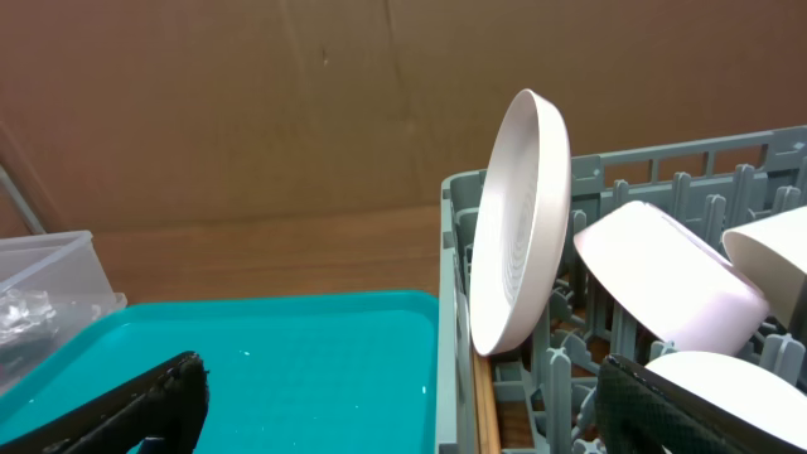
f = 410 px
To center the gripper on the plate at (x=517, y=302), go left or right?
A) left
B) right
B)
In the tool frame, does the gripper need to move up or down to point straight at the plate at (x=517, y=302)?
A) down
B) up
A)
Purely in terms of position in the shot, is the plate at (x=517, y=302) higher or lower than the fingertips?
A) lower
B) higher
B)
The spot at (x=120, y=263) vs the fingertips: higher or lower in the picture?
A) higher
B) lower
A)
